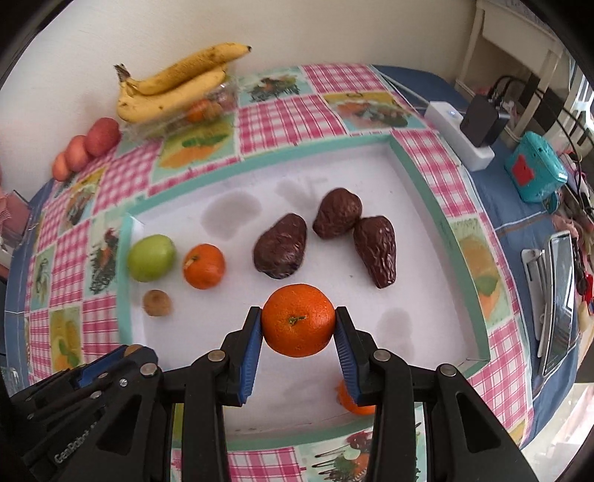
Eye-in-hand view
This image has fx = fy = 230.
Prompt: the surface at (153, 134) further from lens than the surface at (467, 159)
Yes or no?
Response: Yes.

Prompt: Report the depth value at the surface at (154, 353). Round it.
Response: 0.13 metres.

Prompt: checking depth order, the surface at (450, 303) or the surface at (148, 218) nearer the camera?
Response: The surface at (450, 303).

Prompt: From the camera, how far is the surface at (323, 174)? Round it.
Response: 0.21 metres.

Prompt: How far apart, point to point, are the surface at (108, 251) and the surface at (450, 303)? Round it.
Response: 0.37 metres.

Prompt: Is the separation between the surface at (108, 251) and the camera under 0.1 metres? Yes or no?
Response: No.

